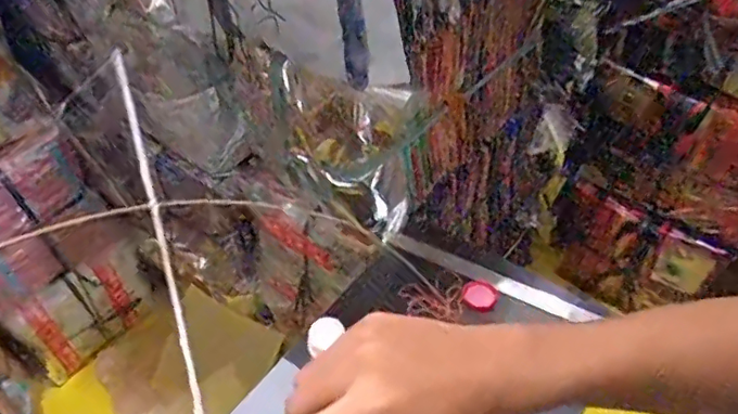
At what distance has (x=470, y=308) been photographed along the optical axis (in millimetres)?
966

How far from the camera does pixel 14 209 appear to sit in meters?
1.433

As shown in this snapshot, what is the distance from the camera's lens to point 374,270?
3.603 ft

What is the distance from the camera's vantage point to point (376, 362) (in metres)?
0.314

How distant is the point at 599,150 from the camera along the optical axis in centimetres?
147.3

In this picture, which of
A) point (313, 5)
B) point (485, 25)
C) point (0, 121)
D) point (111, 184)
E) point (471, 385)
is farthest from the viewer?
point (111, 184)

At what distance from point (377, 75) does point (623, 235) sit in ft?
3.105

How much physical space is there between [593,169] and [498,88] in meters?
0.400

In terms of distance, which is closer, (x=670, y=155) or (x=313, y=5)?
(x=313, y=5)

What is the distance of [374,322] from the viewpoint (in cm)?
34.3

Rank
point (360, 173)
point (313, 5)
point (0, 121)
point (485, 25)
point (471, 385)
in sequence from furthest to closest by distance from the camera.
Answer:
point (0, 121) → point (485, 25) → point (360, 173) → point (313, 5) → point (471, 385)

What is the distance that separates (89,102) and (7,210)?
0.318 metres

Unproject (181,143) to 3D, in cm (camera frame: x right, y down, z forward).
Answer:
(-39.3, -13.3, 126.6)

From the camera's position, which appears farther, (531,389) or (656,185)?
(656,185)

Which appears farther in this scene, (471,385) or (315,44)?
(315,44)

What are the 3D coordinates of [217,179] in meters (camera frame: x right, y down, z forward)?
(-0.321, -0.059, 1.280)

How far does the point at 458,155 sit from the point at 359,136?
1.067 feet

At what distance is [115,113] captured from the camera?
147.1cm

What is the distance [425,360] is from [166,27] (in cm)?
89.7

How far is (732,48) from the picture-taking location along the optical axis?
3.676ft

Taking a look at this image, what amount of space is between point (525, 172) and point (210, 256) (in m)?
0.822

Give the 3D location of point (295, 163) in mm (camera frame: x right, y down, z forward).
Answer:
(-130, -78, 1072)

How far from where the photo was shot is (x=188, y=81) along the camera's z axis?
1161 mm
